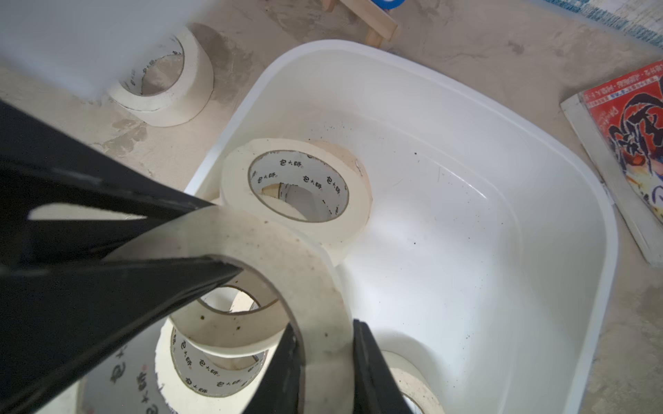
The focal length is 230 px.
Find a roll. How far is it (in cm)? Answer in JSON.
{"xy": [266, 163], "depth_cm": 20.2}
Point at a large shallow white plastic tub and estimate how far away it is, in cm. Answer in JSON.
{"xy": [477, 269], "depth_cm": 27.1}
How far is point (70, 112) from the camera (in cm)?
30.6
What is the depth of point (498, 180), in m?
0.262
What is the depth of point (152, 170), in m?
0.295
